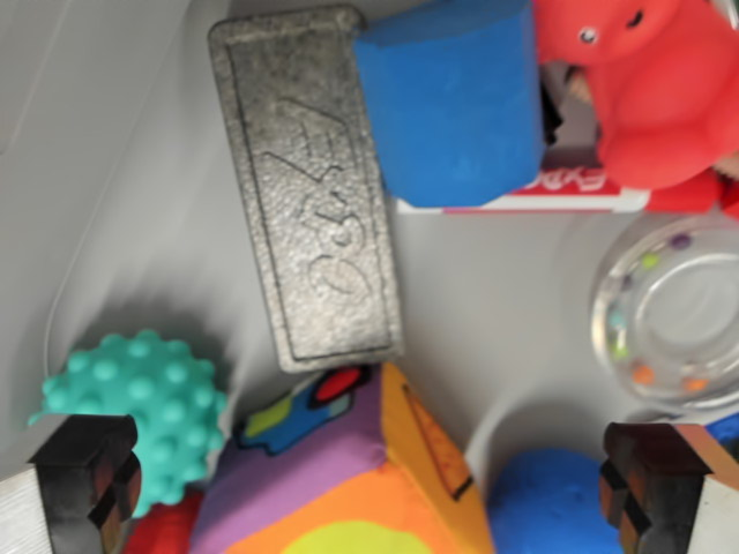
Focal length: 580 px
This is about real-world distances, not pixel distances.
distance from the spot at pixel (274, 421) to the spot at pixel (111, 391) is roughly 6.1 centimetres
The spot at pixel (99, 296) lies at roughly 24.3 centimetres from the camera.
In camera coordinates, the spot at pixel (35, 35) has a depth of 13.7 centimetres.
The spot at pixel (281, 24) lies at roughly 18.9 centimetres from the camera.
